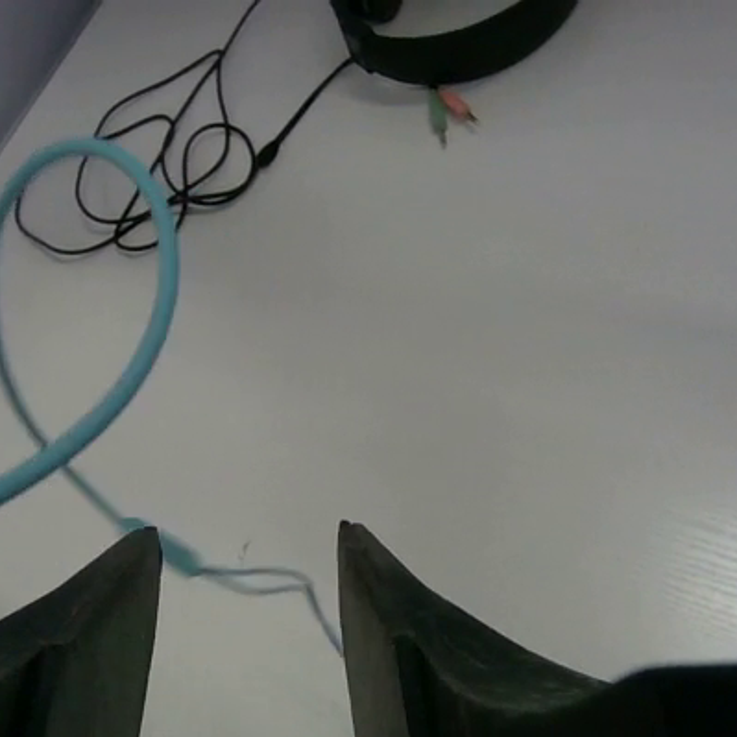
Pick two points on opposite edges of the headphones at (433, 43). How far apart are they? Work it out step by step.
Real size: about 11.9 cm
Edge pixels: (348, 43), (543, 43)
Size in the image = 543 - 348 = 195 px
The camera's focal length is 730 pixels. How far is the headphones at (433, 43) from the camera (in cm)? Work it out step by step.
Distance = focal length * real size / size in the image = 730 * 11.9 / 195 = 44.5 cm
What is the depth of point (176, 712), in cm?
36.2
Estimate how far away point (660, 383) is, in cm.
32.7
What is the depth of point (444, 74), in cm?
44.6
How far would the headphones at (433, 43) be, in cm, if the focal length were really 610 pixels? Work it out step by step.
Distance = focal length * real size / size in the image = 610 * 11.9 / 195 = 37.2 cm
